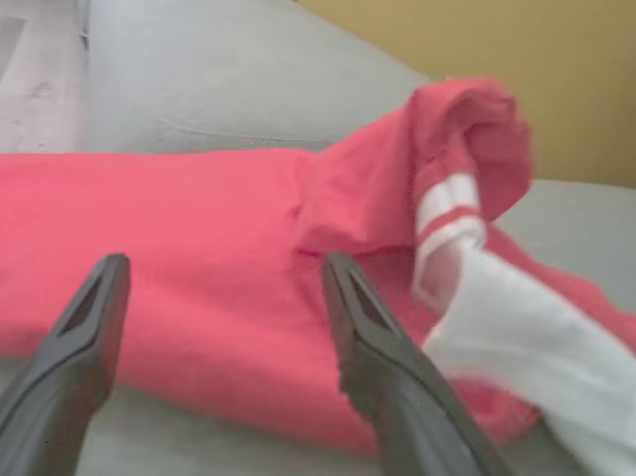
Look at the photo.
1. Camera distance of the garment at (183, 257), in cm?
17.4 centimetres
2. depth of the spot at pixel (571, 162)
(Unit: cm)
74.7 centimetres
3. Do you think the spot at pixel (77, 97) or the spot at pixel (183, 207) is closer to the camera?
The spot at pixel (183, 207)
4. Do you think the spot at pixel (573, 280) or the spot at pixel (116, 70) is closer to the camera?
The spot at pixel (573, 280)
5. Tell me how far into the scene the spot at pixel (101, 312) sits, measured from the camera. (Unit: cm)
8.1 centimetres
6. is the spot at pixel (29, 335) closer than 6 centimetres to the camera
No
